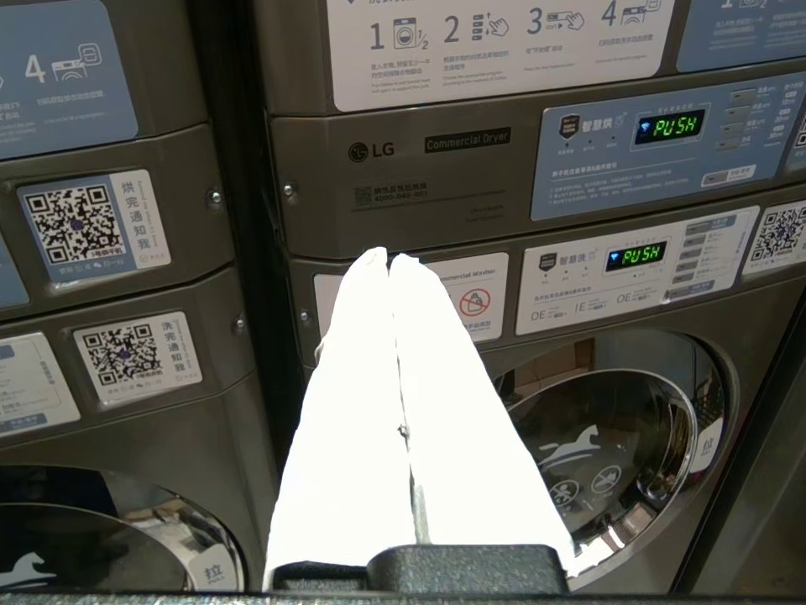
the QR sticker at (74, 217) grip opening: 0.061 metres
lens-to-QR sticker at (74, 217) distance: 0.437 metres
